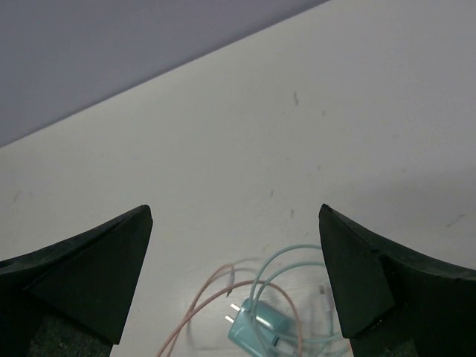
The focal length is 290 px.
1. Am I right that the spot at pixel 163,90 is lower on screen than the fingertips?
no
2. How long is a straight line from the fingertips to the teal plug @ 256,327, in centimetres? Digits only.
17.5
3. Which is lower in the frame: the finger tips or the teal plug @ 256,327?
the teal plug @ 256,327
